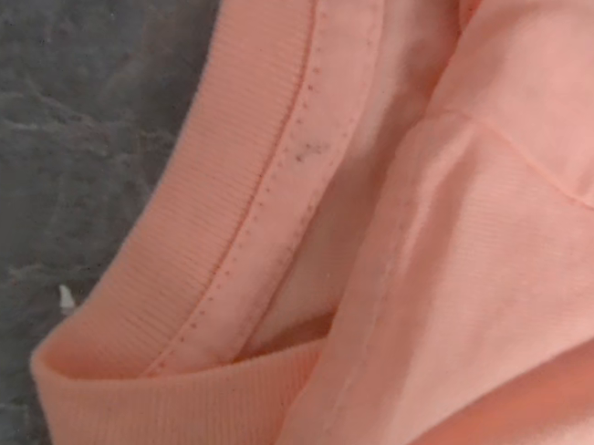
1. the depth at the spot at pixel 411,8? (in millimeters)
Roughly 93 mm from the viewpoint.
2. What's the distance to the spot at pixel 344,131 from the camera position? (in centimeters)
Roughly 9.3 cm from the viewpoint.
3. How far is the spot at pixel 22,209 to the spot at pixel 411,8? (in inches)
My estimate is 2.6 in.
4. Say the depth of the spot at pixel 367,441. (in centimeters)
Roughly 9.1 cm.
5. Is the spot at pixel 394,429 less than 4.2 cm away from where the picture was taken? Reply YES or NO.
NO.
